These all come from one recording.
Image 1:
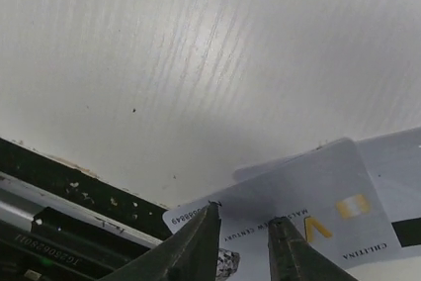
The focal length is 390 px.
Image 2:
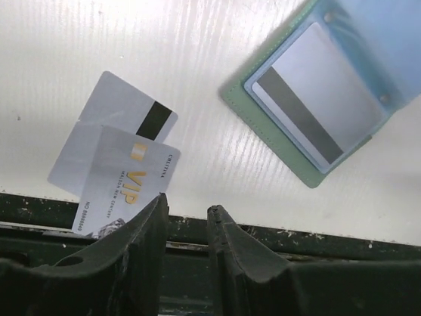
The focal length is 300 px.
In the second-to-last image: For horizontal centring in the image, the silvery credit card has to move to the left.
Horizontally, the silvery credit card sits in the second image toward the left.
